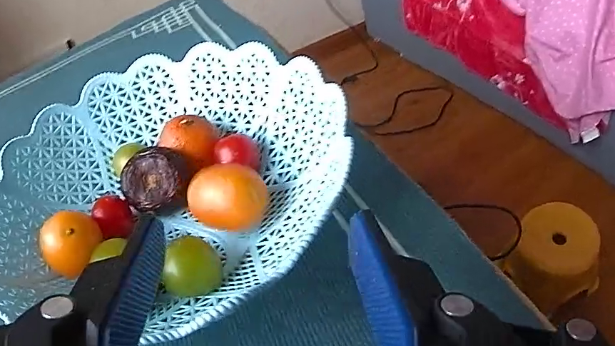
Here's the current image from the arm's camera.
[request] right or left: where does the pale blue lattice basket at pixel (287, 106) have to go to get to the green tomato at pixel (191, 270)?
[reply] Left
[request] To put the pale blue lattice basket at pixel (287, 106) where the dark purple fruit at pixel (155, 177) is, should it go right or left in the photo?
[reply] Left
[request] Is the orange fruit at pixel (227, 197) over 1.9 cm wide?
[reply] Yes
